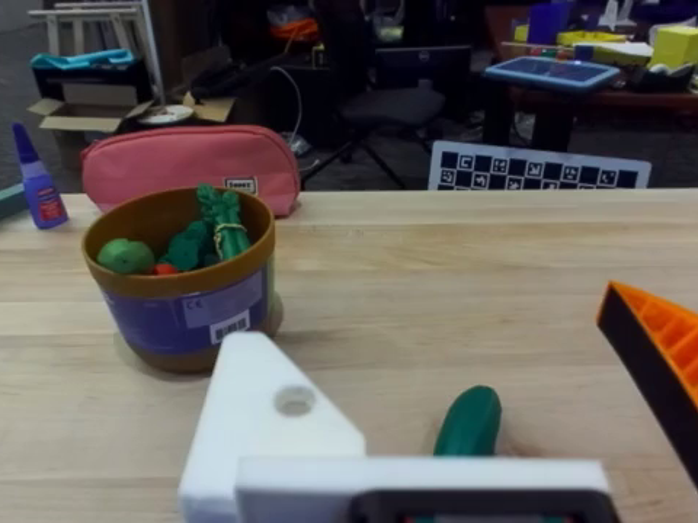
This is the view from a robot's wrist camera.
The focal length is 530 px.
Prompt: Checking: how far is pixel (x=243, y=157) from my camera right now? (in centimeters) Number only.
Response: 59.7

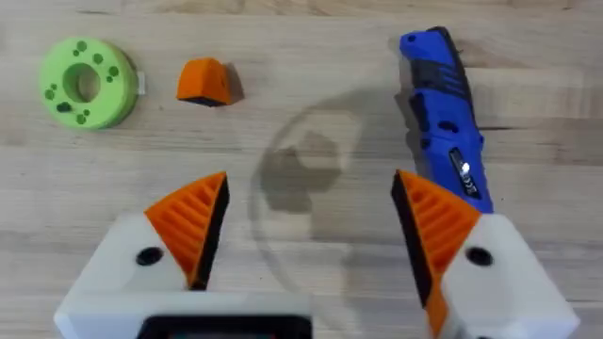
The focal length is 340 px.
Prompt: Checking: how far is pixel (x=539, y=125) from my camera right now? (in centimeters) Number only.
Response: 33.6

